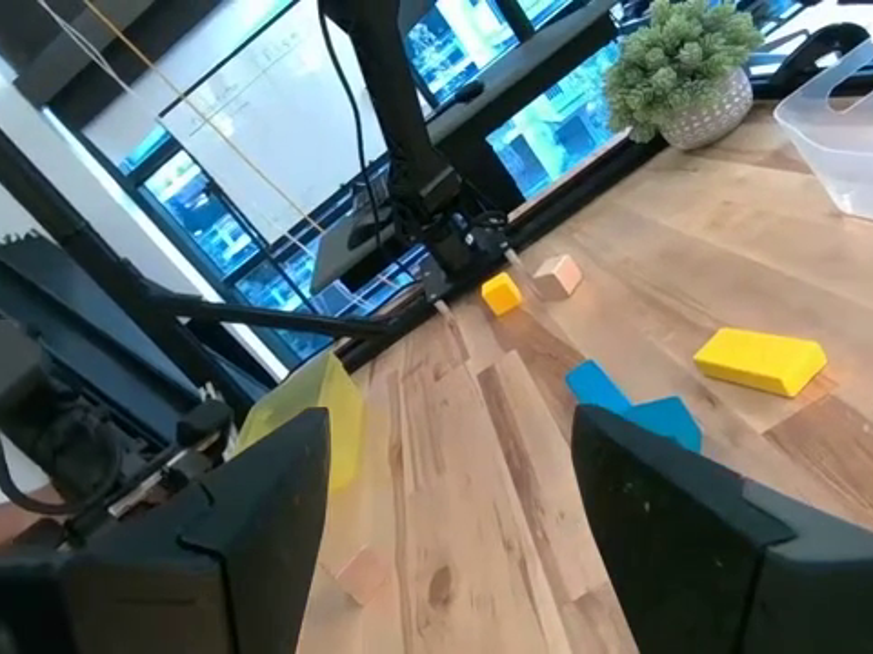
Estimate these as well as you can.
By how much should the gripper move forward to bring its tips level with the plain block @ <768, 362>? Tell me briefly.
19.1 cm ahead.

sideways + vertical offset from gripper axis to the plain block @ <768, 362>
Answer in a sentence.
Go 18.3 cm right and 7.0 cm down.

